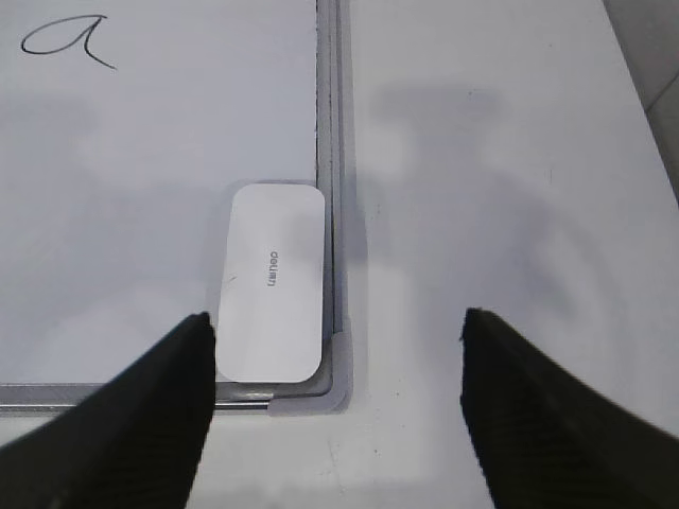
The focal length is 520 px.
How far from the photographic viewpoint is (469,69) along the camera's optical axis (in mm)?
447

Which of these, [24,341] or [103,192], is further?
[103,192]

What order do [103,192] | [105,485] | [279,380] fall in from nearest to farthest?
[105,485] < [279,380] < [103,192]

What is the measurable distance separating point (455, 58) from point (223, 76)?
198mm

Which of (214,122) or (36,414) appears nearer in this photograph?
(36,414)

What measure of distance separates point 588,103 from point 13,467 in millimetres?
463

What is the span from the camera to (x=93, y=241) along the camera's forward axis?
0.36 m

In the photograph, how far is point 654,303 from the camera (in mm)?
355

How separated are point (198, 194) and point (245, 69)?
0.408ft

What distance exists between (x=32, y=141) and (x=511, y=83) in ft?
1.25

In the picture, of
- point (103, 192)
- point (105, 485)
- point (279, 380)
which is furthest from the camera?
point (103, 192)

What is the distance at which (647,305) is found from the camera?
1.163 feet

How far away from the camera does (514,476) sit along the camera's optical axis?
92 mm

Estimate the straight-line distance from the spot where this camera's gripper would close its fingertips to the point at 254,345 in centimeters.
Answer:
18.6

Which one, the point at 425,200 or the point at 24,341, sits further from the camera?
the point at 425,200

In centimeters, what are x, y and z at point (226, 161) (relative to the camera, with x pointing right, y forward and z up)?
(-8.7, 39.0, 5.5)

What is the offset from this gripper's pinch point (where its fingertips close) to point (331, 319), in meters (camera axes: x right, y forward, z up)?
(-0.006, 0.214, -0.029)

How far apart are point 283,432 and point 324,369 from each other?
0.143 feet

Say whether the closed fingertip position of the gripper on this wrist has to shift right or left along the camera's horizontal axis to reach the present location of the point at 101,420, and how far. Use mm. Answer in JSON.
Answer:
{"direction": "left", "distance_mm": 34}

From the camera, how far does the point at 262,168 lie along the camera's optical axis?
389 mm

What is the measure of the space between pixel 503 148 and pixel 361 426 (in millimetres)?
236

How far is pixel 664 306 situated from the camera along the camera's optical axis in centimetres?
35.5

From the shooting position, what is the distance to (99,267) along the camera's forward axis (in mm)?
349

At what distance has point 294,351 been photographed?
29.7 centimetres

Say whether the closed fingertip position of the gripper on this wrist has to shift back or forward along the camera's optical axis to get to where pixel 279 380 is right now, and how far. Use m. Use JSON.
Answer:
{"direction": "forward", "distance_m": 0.171}

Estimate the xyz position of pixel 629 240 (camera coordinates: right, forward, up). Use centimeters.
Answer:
(20.6, 37.6, -0.4)

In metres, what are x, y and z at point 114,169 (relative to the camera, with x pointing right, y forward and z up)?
(-0.167, 0.384, 0.048)
